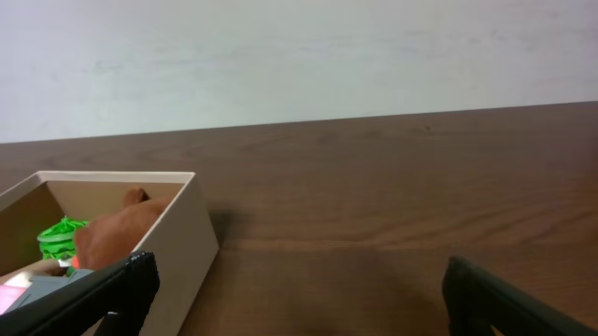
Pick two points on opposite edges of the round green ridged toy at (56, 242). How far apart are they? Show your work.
True size ≈ 4.1 cm
Edge pixels: (51, 257), (67, 218)
Size in pixels = √((67 − 51)² + (257 − 218)²) = 42 px
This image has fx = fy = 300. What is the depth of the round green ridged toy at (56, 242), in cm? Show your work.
Depth = focal length × true size / size in pixels = 300 × 4.1 / 42 = 29.3 cm
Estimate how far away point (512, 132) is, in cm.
49.8
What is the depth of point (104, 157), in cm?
56.7
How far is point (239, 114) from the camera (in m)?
0.61
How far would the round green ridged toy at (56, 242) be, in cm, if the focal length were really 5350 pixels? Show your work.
Depth = focal length × true size / size in pixels = 5350 × 4.1 / 42 = 522.3 cm
